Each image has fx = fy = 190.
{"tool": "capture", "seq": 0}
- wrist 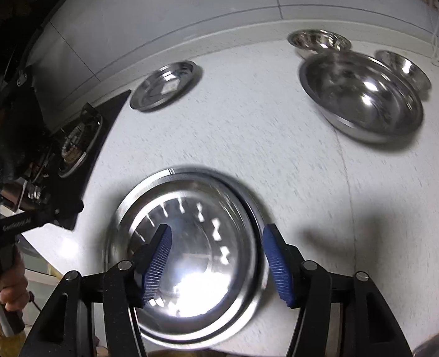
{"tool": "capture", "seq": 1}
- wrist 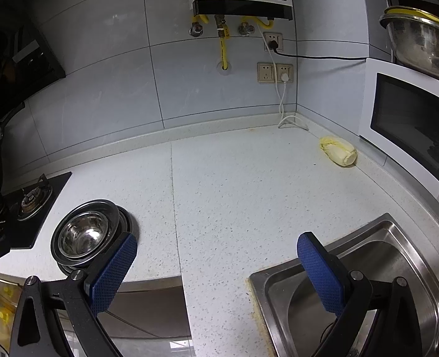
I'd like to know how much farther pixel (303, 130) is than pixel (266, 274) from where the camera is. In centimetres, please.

approximately 48 centimetres

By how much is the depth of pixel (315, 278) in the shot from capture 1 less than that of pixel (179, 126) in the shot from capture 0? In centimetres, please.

20 centimetres

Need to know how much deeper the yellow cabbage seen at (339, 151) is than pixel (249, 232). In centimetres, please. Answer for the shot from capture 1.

approximately 14 centimetres

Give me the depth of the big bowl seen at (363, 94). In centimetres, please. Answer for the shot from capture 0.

approximately 19 centimetres

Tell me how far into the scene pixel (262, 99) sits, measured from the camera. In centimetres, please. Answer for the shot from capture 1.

approximately 75 centimetres

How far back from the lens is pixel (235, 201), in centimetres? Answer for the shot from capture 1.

approximately 43 centimetres

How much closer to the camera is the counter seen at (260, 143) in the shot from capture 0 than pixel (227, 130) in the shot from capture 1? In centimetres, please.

56 centimetres

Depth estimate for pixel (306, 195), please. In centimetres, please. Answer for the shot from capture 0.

approximately 17 centimetres

